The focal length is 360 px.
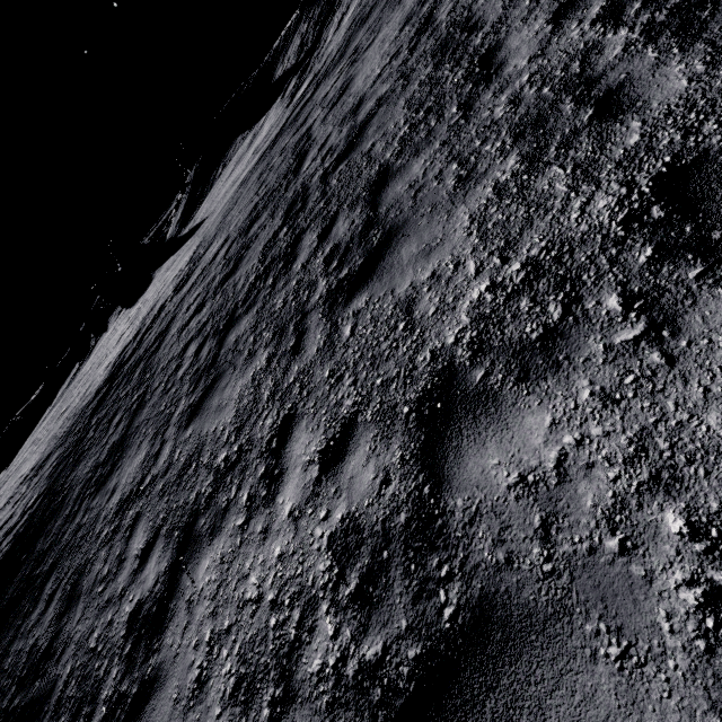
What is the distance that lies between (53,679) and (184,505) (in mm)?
3891

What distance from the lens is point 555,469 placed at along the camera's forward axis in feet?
6.99

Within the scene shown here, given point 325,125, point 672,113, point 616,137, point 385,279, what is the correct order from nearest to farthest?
1. point 672,113
2. point 616,137
3. point 385,279
4. point 325,125

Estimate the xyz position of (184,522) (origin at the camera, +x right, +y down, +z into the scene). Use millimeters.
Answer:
(-2489, 2282, 5090)

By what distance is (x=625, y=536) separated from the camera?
1.78 meters

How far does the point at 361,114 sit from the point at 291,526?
8302mm

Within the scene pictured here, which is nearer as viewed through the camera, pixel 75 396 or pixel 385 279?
pixel 385 279

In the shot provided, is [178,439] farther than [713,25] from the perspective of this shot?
Yes

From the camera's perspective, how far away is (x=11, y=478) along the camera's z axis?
63.5 feet

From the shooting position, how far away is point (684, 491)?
1.71m

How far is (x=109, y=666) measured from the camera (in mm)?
4816

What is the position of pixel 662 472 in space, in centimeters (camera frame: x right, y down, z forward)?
(150, 55, 180)

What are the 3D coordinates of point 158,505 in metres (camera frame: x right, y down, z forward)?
(-3.32, 2.38, 5.92)

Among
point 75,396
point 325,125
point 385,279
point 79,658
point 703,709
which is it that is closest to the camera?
point 703,709

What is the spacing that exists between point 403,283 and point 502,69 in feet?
10.7

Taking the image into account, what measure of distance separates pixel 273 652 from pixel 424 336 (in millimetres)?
2940

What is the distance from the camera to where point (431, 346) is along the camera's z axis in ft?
10.8

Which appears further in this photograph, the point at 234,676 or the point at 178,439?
the point at 178,439

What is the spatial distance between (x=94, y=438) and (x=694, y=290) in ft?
46.3

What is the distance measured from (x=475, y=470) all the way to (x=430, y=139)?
475 cm

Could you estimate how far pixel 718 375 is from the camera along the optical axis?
1822 millimetres

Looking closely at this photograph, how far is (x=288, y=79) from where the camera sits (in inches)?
1014

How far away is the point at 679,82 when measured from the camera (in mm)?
2781
